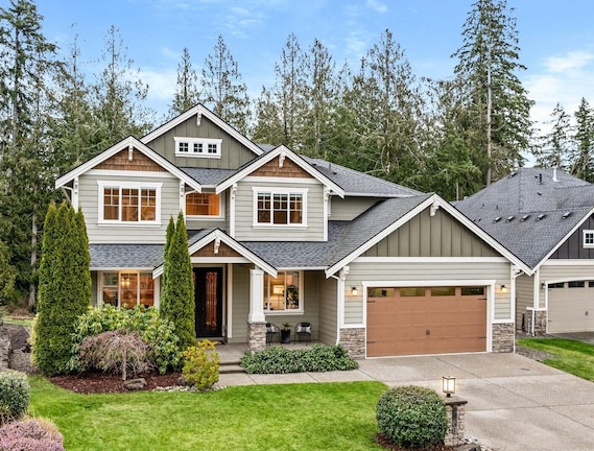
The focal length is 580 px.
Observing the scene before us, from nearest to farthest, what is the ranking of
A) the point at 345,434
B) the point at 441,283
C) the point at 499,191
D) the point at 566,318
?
1. the point at 345,434
2. the point at 441,283
3. the point at 566,318
4. the point at 499,191

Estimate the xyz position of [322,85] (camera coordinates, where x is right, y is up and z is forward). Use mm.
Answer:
(1543, 8630, 35635)

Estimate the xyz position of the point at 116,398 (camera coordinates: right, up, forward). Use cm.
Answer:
(-362, -347, 1171)

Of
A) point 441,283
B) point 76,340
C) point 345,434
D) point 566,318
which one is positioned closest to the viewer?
point 345,434

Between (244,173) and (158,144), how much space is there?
3692mm

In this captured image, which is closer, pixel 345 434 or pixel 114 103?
pixel 345 434

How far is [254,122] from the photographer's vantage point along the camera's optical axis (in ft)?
120

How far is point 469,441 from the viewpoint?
978cm

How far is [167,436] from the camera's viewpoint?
9.54 m

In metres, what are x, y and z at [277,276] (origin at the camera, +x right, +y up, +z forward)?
(-0.60, -1.53, 17.54)

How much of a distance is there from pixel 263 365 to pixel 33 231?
19026 millimetres

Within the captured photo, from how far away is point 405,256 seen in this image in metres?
17.1

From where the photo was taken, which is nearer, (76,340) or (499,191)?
(76,340)

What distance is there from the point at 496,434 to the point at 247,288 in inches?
380

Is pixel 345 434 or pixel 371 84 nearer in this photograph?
pixel 345 434

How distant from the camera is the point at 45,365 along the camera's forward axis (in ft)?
43.6

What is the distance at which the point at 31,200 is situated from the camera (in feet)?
93.6

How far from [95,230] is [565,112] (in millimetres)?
42603

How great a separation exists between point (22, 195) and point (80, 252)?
663 inches

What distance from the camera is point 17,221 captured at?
92.6 feet

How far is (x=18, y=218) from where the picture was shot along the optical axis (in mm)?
28235

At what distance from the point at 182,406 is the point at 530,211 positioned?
19619 millimetres

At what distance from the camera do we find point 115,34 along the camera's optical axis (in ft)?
110
